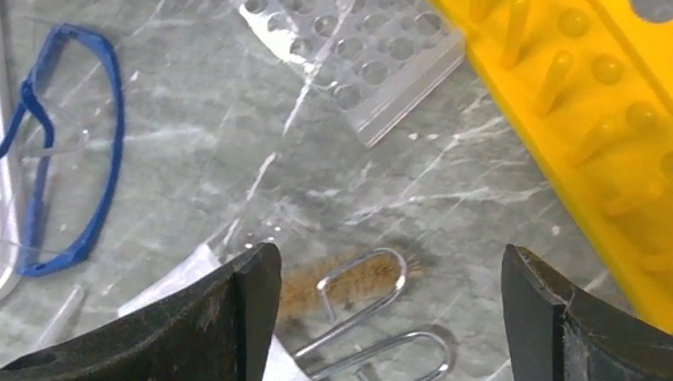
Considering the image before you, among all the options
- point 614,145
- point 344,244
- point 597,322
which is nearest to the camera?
point 597,322

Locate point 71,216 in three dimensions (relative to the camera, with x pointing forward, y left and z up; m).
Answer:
(0.354, 0.152, -0.015)

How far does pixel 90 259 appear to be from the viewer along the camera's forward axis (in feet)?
1.14

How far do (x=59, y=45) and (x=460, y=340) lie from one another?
0.30m

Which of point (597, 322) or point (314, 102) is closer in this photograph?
point (597, 322)

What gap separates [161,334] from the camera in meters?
0.09

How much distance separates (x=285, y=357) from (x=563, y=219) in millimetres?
162

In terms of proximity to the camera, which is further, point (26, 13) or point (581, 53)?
point (26, 13)

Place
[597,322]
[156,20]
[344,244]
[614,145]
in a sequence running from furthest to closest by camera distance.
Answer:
[156,20]
[344,244]
[614,145]
[597,322]

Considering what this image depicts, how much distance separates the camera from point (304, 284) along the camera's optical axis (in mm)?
313

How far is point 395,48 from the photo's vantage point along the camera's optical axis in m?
0.33

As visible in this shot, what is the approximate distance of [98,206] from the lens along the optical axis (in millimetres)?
352

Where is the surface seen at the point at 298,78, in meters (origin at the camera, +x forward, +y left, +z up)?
(0.339, 0.021, 0.065)

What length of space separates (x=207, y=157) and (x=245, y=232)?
0.05 m

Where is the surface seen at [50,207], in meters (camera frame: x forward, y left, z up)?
(0.358, 0.166, -0.010)

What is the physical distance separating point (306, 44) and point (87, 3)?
14.4cm

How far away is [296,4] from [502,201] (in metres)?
0.17

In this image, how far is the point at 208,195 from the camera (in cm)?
33.9

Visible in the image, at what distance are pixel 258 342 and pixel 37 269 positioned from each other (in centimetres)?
25.1

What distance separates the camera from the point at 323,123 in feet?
1.09

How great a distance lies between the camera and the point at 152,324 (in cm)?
9.9

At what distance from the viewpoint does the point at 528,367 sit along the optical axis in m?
0.11

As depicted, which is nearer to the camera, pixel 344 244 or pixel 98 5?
pixel 344 244
